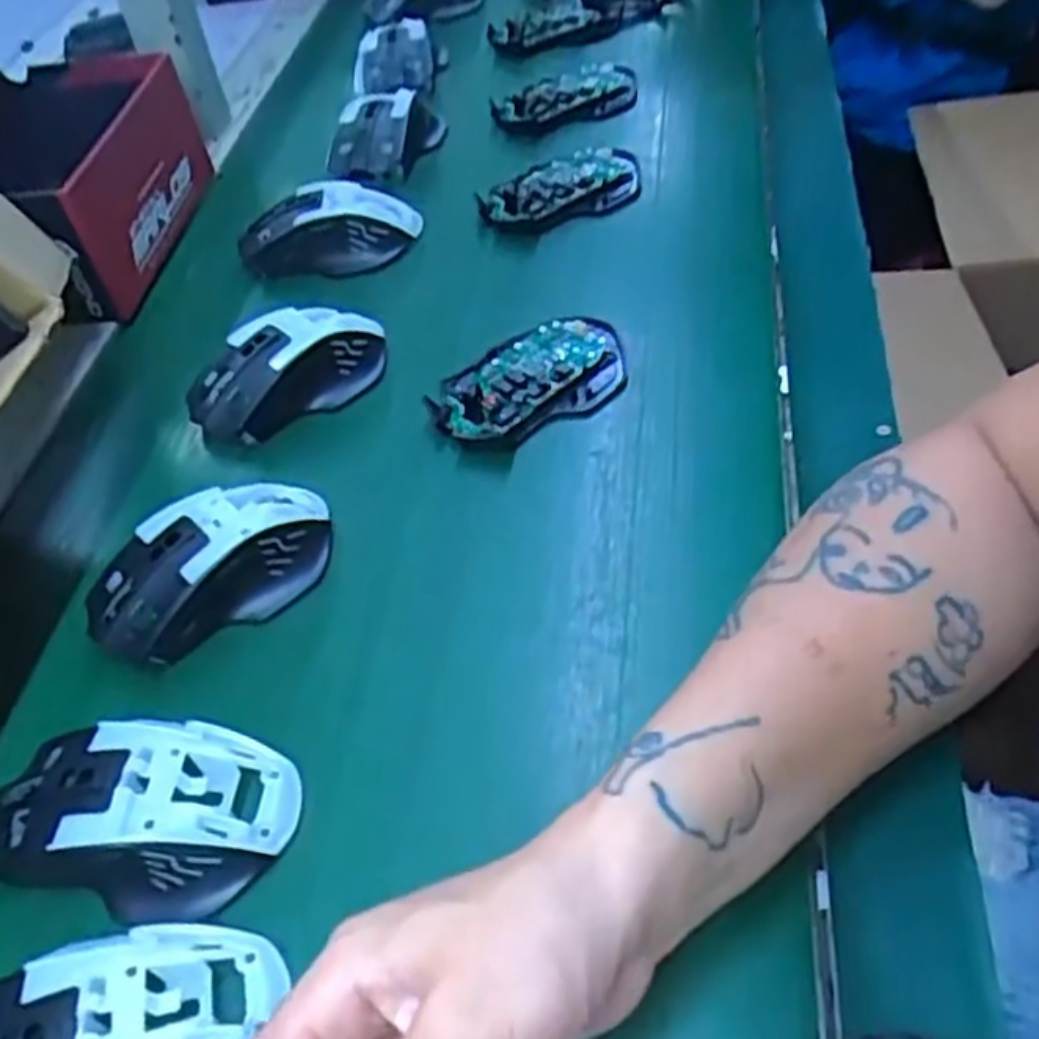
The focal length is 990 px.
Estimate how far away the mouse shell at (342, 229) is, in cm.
62.8
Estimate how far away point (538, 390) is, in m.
0.52
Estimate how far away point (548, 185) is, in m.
0.65
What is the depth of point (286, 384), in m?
0.52
